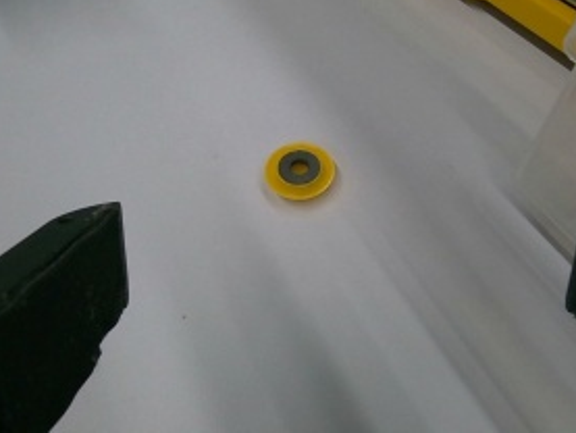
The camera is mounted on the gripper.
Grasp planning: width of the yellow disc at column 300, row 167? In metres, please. About 0.030 m
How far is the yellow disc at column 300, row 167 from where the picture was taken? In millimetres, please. About 196 mm
